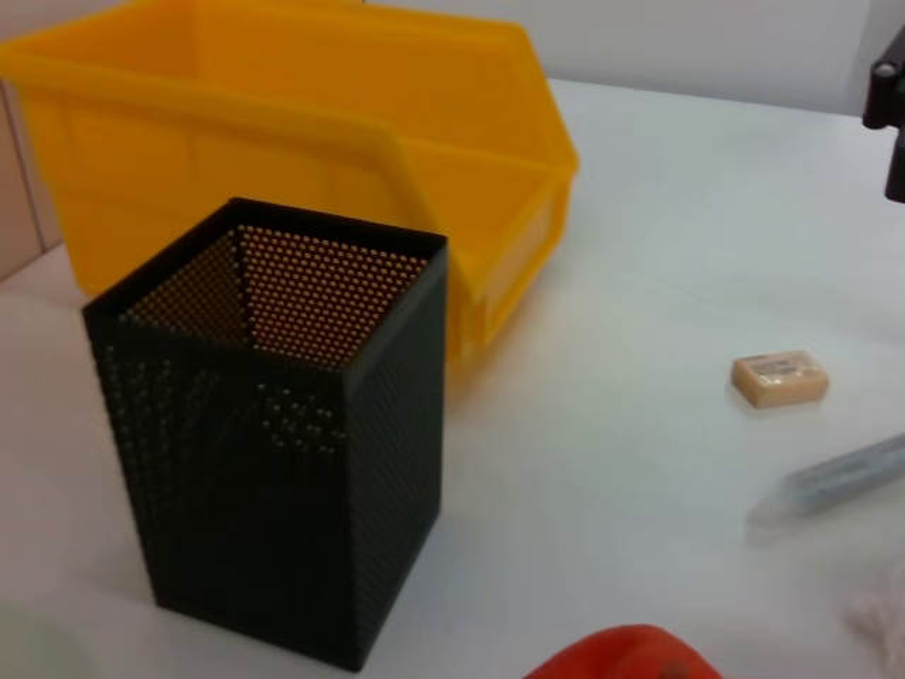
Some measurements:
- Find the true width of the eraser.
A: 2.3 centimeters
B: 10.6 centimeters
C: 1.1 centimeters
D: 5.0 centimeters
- A
